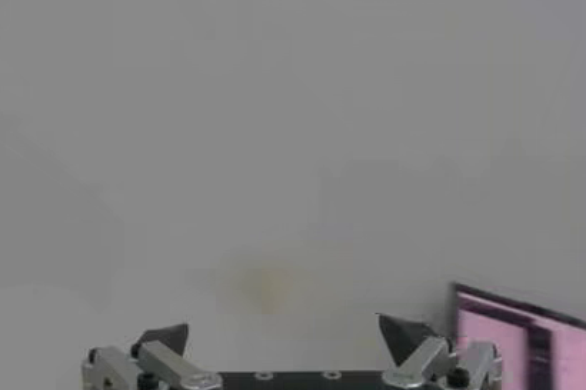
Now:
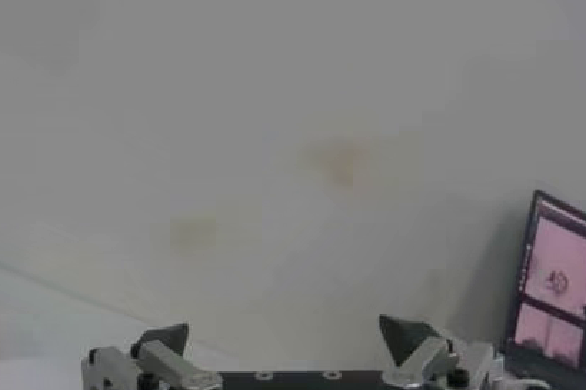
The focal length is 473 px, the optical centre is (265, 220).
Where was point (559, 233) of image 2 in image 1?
[482, 323]
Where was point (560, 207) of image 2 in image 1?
[480, 297]
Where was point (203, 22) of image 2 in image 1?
[93, 164]
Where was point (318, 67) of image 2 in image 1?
[215, 194]
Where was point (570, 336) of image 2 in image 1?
out of view
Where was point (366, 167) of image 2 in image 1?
[280, 285]
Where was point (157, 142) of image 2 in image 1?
[56, 292]
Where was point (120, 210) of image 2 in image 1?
[21, 372]
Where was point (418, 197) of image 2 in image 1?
[337, 307]
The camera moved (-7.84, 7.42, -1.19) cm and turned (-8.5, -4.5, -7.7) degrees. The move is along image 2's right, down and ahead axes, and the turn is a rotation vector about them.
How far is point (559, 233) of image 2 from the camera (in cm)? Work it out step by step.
Match in image 1: (482, 323)
Lens distortion: small
Corrected for the turn = (482, 323) rotated by (8.5, 4.5, 7.7) degrees = (511, 285)
Disparity in y = 285 − 233 = 52 px
Pixels from centre = 285 − 220 = 65 px
Depth = (focal length × move down − pixels from centre × move ahead) ÷ disparity = (473 × 7.42 − 65 × (-1.19)) ÷ 52 = (3509.66 − (-77.35)) ÷ 52 = 3587.01 ÷ 52 = 69.0 cm
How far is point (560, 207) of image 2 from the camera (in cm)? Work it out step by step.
Match in image 1: (480, 297)
Lens distortion: small
Corrected for the turn = (480, 297) rotated by (8.5, 4.5, 7.7) degrees = (514, 259)
Disparity in y = 259 − 207 = 52 px
Pixels from centre = 259 − 220 = 39 px
Depth = (focal length × move down − pixels from centre × move ahead) ÷ disparity = (473 × 7.42 − 39 × (-1.19)) ÷ 52 = (3509.66 − (-46.41)) ÷ 52 = 3556.07 ÷ 52 = 68.4 cm
